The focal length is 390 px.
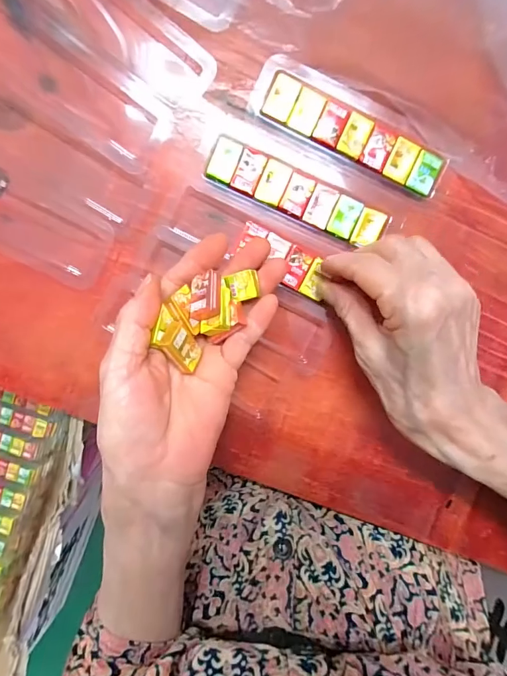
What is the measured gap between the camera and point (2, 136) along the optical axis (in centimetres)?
25.4

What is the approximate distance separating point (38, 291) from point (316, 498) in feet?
0.796

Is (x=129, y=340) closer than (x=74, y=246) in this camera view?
Yes

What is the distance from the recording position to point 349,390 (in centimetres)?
27.7

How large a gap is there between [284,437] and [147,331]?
0.423 feet

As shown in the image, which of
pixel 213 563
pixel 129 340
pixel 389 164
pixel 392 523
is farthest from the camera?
pixel 213 563

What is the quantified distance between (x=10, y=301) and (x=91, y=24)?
7.23 inches

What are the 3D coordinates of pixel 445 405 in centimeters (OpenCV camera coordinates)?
(9.8, 3.5, 20.1)

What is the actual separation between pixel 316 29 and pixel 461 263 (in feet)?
0.585

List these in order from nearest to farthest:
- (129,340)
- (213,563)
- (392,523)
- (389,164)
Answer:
(129,340) < (389,164) < (392,523) < (213,563)

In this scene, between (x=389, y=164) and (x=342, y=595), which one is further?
(x=342, y=595)

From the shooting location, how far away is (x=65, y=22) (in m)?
0.244

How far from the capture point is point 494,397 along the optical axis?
0.220 m

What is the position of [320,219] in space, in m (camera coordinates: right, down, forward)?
(0.043, -0.077, 0.254)

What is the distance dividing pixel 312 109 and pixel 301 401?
19.2 cm

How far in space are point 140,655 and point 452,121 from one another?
1.282 feet

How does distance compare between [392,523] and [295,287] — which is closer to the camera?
[295,287]

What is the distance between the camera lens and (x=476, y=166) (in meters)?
0.254

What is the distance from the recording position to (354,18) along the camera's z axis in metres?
0.243

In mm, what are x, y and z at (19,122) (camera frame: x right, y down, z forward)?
(-151, -139, 254)

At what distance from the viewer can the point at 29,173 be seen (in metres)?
0.256

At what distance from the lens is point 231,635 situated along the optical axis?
0.935 ft

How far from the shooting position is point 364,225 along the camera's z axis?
254 mm
